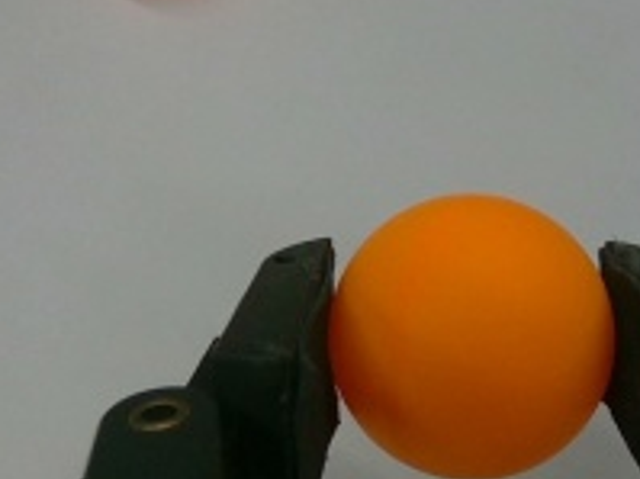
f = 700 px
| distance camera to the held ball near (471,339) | 3.1 inches |
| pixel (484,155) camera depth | 8.1 inches |
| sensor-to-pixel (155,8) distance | 10.1 inches |
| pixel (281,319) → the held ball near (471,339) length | 0.9 inches |
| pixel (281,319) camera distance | 3.2 inches |
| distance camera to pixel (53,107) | 9.0 inches |
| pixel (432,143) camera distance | 8.3 inches |
